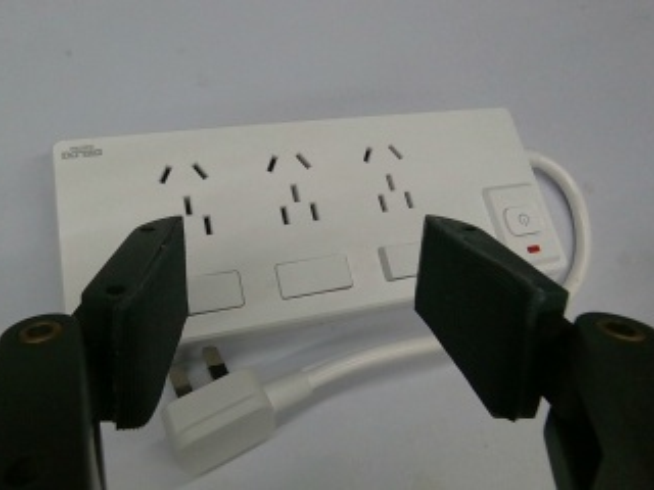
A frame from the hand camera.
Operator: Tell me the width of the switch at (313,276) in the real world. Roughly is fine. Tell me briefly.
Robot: 13 millimetres
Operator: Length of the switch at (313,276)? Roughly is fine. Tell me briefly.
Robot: About 29 millimetres.
